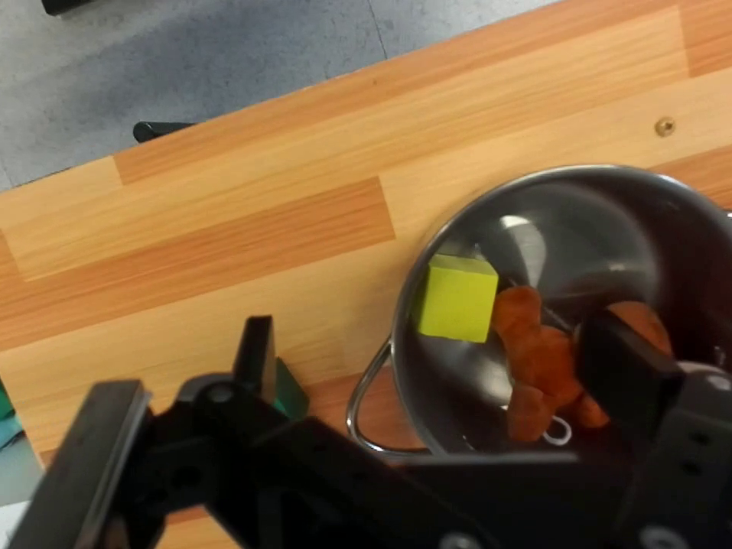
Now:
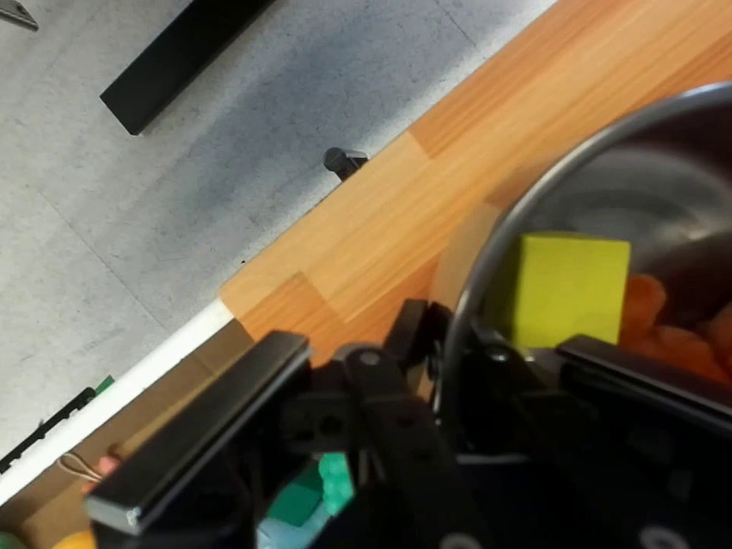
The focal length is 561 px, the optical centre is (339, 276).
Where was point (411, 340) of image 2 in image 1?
on the gripper
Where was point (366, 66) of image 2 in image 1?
[290, 45]
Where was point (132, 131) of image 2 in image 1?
[50, 11]
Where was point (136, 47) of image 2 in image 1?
out of view
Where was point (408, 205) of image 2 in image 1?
[98, 211]
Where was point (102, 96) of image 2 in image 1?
out of view
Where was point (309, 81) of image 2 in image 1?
[234, 36]
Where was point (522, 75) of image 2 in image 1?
[209, 149]
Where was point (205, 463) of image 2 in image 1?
on the gripper
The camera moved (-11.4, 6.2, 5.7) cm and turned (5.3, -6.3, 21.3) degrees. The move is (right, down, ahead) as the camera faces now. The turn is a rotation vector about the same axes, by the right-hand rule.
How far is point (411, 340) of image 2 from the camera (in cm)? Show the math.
Match in image 1: it moves with the camera, so can't triangulate
Depth: about 13.9 cm
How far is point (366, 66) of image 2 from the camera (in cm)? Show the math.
Match in image 1: (290, 45)
Lens distortion: small
Corrected for the turn = (290, 45) rotated by (-5.3, 6.3, -21.3) degrees = (283, 125)
Shift in x = 283 - 366 = -83 px
Pixels from centre = 283 - 339 = -56 px
Depth = (focal length * move right - pixels from centre * move ahead) / shift = (561 * (-11.4) - (-56) * 5.7) / (-83) = (-6395.4 - (-319.2)) / (-83) = -6076.2 / (-83) = 73.2 cm
